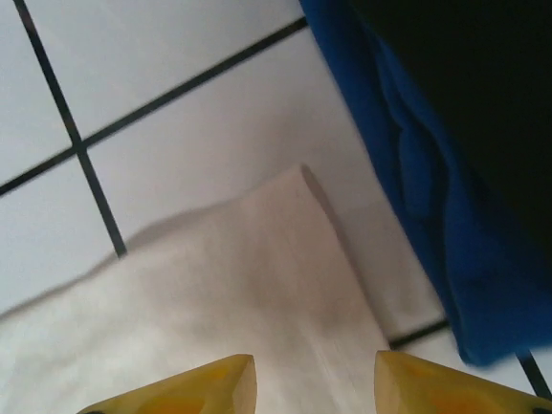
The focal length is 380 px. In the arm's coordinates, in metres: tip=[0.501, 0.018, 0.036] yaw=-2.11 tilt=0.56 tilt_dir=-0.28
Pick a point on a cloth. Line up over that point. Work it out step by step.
Cloth: pixel (255, 279)
Spot straight below the gripper: (324, 353)
Offset right in the picture ≈ -0.021 m
Offset up in the picture ≈ 0.023 m
Picture right, in the arm's axes = (cos(yaw), sin(yaw)) = (cos(-2.11), sin(-2.11)) = (-0.513, -0.858)
Picture up, in the arm's axes = (-sin(yaw), cos(yaw)) = (0.858, -0.513)
Move = offset right × picture right + offset up × picture up = -0.021 × (-0.513, -0.858) + 0.023 × (0.858, -0.513) = (0.031, 0.006) m
New position = tip + move = (0.501, 0.018) + (0.031, 0.006) = (0.532, 0.024) m
Length of the move = √(0.031² + 0.006²) = 0.032 m
Lined up before moving (within 0.02 m)? 0.032 ≥ 0.02, so no
